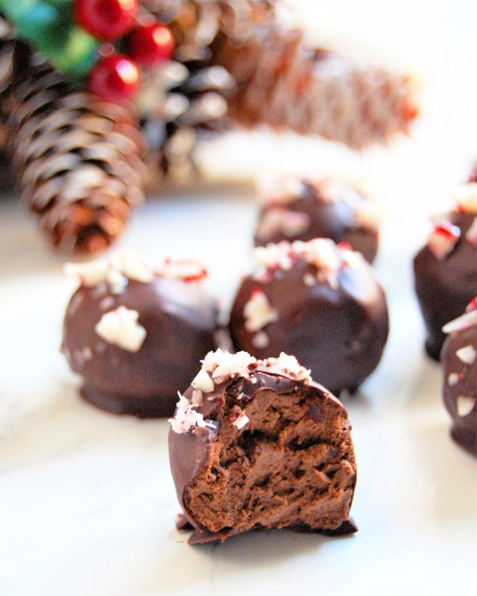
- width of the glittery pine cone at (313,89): 2.4 centimetres
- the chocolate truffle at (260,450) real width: 3.2 centimetres
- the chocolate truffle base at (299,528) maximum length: 2.9 centimetres
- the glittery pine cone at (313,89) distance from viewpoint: 33.0 centimetres
